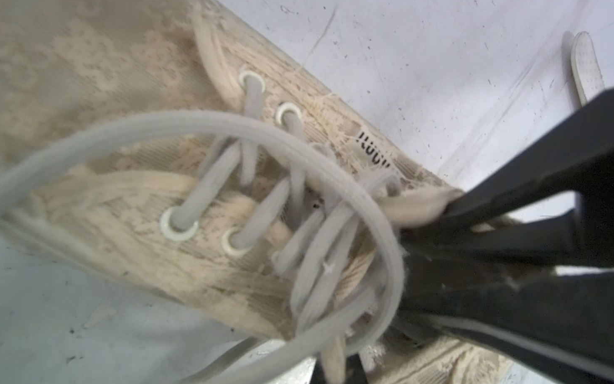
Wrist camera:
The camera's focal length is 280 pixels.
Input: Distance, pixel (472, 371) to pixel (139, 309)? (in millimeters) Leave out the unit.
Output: 122
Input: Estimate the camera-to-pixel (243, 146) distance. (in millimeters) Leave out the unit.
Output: 72
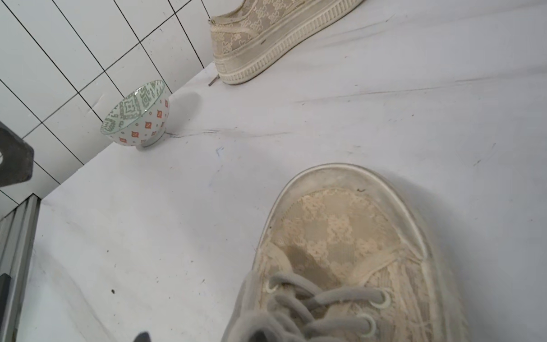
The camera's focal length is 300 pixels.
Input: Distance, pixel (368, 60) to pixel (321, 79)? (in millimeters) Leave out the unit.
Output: 48
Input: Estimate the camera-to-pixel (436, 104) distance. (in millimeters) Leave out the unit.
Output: 278
